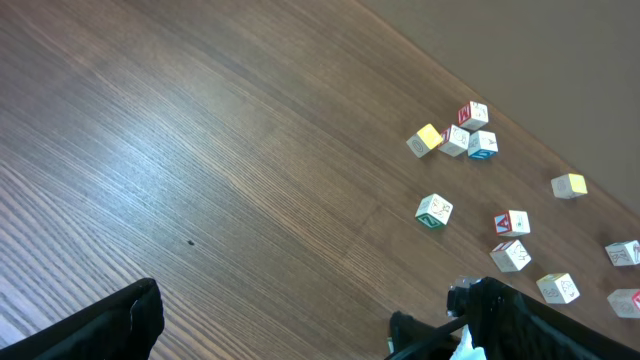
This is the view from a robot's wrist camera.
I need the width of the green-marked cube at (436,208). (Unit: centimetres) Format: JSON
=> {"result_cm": 3.9}
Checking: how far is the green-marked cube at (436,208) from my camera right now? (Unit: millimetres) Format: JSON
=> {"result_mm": 404}
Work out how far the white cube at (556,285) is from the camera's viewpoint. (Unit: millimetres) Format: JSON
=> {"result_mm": 418}
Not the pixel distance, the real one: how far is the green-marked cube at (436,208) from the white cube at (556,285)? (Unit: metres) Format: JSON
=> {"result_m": 0.192}
